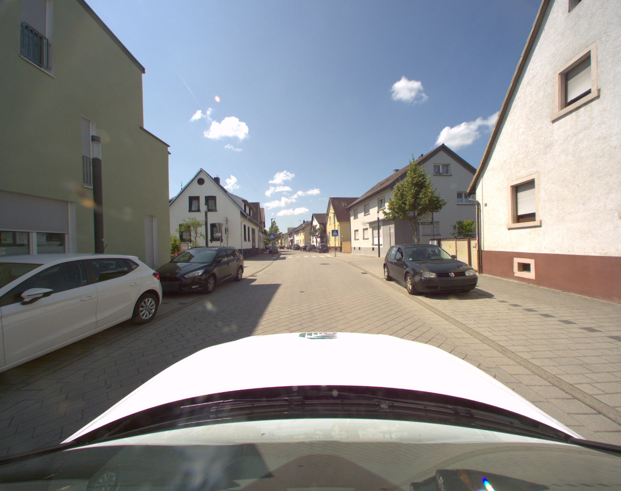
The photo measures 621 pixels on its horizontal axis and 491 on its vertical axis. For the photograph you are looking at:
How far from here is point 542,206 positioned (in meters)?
6.79

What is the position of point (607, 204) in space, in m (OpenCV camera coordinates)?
(6.56, -0.88, 5.20)

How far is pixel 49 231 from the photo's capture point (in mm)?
6841

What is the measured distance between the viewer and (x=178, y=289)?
6.72m

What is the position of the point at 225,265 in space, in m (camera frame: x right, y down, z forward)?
(-3.32, 0.78, 8.67)

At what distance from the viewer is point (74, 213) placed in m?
7.43

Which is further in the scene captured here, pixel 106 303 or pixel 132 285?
pixel 132 285

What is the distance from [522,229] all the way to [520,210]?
71 cm

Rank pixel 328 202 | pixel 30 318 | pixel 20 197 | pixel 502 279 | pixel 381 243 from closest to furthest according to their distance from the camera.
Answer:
pixel 30 318, pixel 20 197, pixel 502 279, pixel 381 243, pixel 328 202

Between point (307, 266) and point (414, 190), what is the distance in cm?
828

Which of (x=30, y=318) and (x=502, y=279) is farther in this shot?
(x=502, y=279)

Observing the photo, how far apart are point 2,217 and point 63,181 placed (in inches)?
68.6

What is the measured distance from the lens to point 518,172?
7.65m

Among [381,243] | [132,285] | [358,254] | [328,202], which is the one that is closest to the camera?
[132,285]

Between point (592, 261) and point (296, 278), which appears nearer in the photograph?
point (592, 261)

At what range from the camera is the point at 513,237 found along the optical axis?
7939 mm

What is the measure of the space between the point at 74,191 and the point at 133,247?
285cm

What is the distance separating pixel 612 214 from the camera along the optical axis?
201 inches

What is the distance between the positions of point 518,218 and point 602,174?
8.97 ft

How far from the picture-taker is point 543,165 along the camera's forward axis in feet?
22.1

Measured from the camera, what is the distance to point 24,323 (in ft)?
9.10

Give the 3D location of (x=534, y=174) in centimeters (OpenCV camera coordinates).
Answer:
(664, -207, 703)

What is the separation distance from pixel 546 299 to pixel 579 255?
5.04ft
